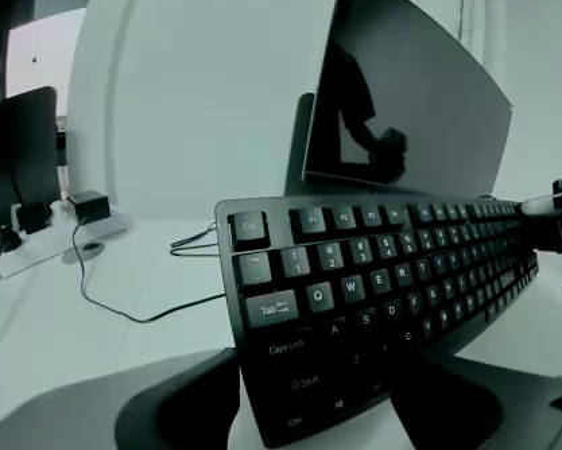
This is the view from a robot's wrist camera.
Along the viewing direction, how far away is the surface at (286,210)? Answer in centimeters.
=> 11.1 centimeters
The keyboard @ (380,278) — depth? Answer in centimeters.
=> 10.2 centimeters
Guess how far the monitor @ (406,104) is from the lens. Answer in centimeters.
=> 28.7 centimeters
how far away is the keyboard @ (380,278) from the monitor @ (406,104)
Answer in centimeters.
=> 34.2 centimeters
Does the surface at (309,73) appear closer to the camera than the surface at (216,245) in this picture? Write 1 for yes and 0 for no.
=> 0
